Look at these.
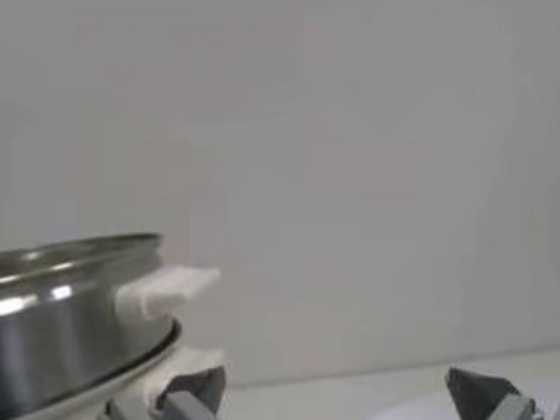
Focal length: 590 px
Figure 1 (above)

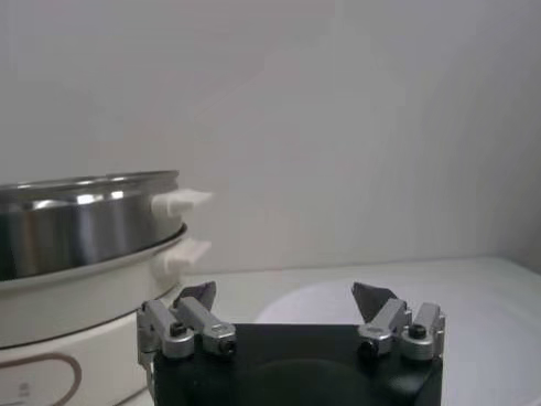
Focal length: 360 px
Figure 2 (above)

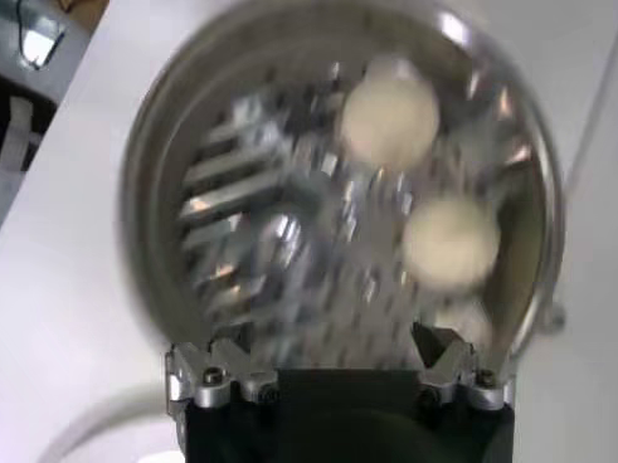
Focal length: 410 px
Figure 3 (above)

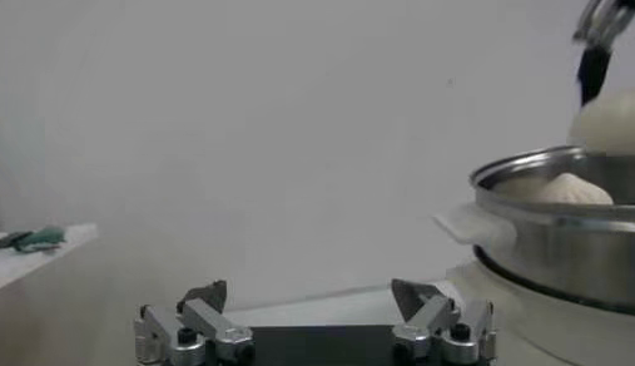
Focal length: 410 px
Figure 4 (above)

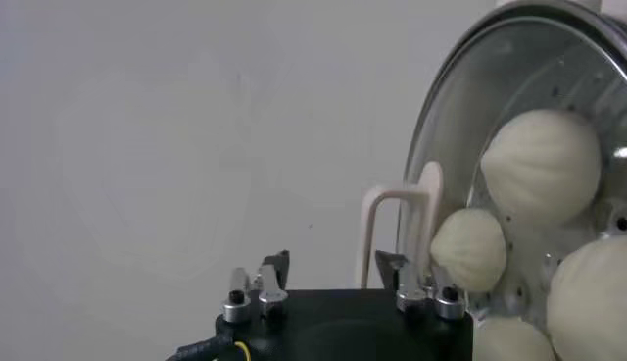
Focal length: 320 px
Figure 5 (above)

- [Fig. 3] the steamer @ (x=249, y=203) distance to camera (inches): 12.6
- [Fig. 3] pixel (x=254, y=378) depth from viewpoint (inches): 5.9
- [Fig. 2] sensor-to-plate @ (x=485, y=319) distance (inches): 18.0
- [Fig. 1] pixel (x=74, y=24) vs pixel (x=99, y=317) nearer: pixel (x=99, y=317)
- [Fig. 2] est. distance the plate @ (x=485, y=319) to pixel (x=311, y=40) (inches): 21.1
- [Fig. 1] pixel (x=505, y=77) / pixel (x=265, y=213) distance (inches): 12.4
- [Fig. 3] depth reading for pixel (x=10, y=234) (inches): 16.7
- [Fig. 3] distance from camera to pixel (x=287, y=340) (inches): 12.8
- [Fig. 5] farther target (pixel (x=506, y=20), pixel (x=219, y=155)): pixel (x=219, y=155)
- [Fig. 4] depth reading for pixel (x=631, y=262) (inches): 10.4
